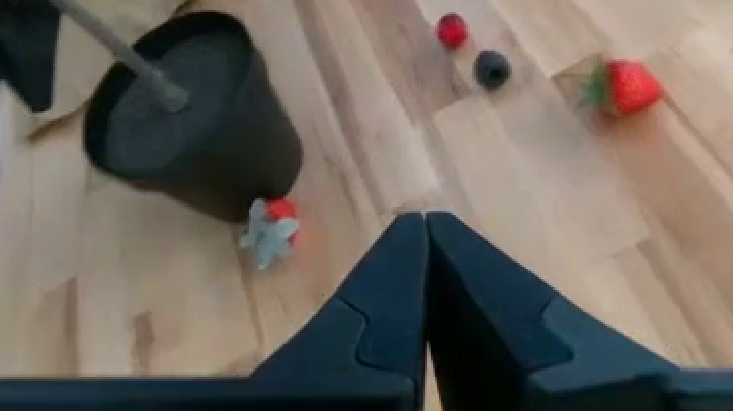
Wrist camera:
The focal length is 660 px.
If a tool sweeps the strawberry @ <624, 88> leftward in the camera image, does the strawberry @ <624, 88> get closer to the small red fruit @ <452, 31>?
yes
With the camera turning rightward, would whatever is at the centre of the current view leave the shot earlier or later than the strawberry @ <624, 88>?
earlier
